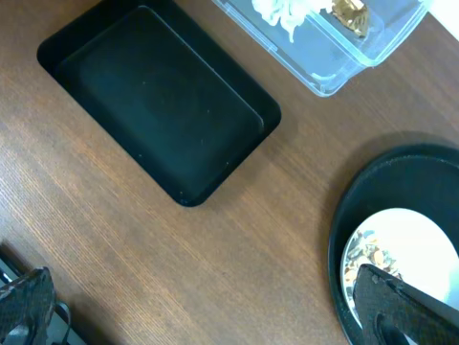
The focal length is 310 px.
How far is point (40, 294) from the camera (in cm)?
8.8
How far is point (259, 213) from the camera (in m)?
0.42
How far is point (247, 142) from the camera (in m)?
0.43
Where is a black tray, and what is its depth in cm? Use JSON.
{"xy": [184, 109], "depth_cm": 42.7}
